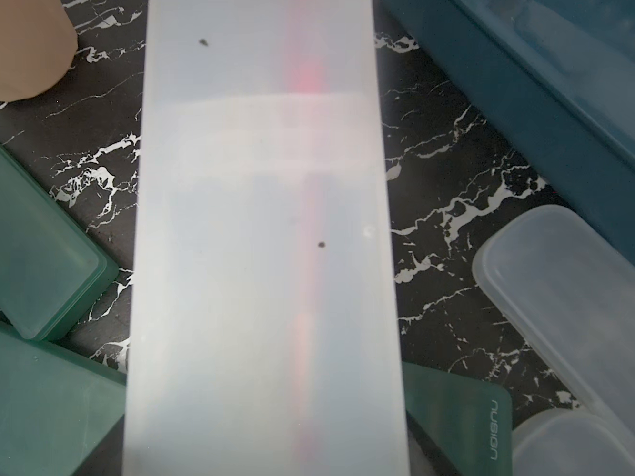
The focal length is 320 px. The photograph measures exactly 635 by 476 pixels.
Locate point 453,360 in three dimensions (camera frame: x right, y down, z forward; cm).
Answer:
(8.4, 7.3, 22.1)

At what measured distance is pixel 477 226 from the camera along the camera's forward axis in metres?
0.251

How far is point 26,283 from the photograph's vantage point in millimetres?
194

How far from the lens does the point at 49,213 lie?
210mm

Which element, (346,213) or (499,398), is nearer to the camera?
(346,213)

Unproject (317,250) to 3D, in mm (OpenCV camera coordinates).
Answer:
(-1, 3, 76)

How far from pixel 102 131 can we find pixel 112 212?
0.253 ft

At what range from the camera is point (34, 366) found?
17.9cm

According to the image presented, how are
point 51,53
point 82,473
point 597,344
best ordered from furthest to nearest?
1. point 51,53
2. point 597,344
3. point 82,473

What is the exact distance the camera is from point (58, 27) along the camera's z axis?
0.253 metres

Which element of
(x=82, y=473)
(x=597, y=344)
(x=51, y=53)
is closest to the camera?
(x=82, y=473)

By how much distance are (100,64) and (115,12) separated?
6.4cm

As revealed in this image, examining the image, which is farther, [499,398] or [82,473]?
[499,398]

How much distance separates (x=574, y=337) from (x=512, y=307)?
0.035m

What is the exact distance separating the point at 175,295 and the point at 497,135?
28.4 centimetres

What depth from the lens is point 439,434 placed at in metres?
0.083

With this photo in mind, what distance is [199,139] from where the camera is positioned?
0.249 feet

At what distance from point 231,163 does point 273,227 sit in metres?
0.018

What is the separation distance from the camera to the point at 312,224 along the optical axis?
7.7 centimetres

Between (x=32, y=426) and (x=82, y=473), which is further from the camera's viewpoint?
(x=32, y=426)

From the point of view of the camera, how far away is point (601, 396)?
8.38 inches

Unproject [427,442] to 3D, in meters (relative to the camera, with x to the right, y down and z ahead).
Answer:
(0.027, 0.048, 0.086)

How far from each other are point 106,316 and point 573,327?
1.011ft
